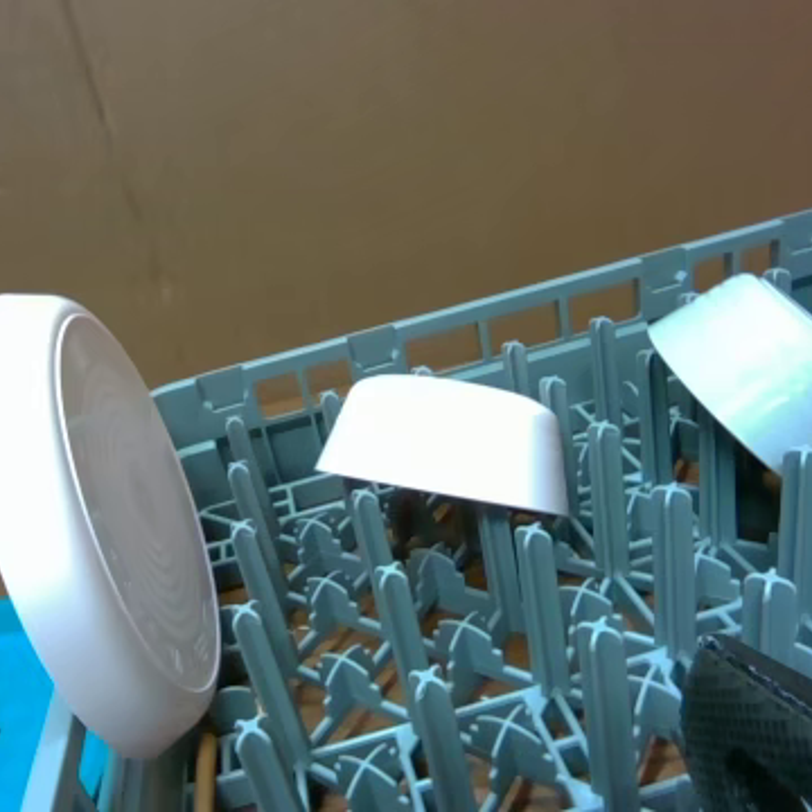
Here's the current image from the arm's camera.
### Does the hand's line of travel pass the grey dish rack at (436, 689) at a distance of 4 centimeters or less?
no

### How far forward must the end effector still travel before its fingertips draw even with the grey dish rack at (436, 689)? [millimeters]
~81 millimeters

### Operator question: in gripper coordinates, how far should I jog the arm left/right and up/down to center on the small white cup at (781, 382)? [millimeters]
171 millimeters to the right; 37 millimeters down

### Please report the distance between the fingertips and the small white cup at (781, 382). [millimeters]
~255 millimeters

